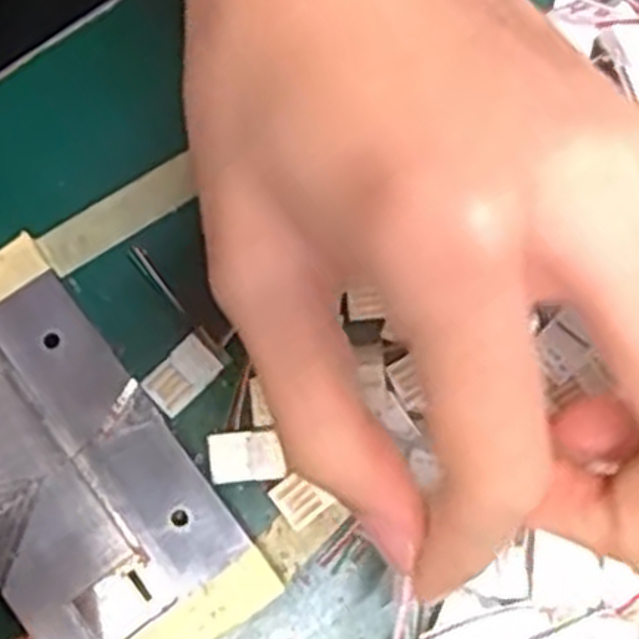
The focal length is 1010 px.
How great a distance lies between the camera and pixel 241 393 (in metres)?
0.24

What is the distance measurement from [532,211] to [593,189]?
0.01 metres

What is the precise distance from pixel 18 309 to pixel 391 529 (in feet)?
0.33

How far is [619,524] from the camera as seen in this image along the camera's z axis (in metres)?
0.17

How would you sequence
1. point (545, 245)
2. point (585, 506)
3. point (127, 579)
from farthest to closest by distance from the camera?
point (127, 579) > point (585, 506) > point (545, 245)

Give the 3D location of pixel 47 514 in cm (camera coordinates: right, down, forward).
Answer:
(-5.9, 4.3, 22.1)

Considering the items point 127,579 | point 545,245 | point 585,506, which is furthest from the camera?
point 127,579

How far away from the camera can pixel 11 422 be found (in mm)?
224

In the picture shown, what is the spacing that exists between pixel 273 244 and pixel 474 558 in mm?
64

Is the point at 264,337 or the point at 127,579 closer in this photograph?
the point at 264,337

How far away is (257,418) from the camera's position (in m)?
0.24

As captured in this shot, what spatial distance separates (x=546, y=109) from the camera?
0.16 meters

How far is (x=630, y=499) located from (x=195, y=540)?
0.10 metres

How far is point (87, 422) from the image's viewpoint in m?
0.23

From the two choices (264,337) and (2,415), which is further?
(2,415)

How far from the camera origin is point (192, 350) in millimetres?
236

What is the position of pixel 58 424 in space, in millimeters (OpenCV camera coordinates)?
(-58, 23, 225)

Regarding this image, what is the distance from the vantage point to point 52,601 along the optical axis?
0.22 metres

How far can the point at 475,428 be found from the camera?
0.16 meters

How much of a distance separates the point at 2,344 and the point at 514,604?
0.418ft

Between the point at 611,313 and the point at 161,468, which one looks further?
the point at 161,468

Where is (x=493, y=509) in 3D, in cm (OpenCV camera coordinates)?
(2.8, 3.1, 16.6)

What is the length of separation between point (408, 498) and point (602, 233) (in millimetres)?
62
